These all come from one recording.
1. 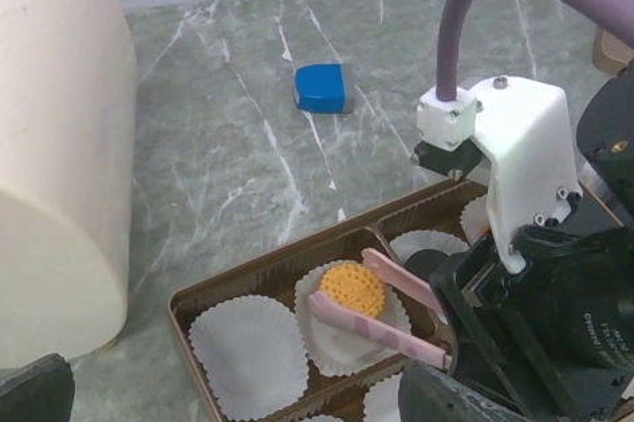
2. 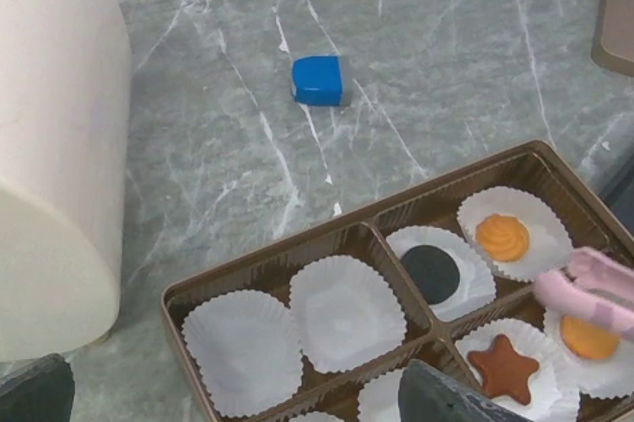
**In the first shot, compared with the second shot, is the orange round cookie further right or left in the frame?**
left

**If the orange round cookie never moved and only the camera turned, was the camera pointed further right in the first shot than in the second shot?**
yes

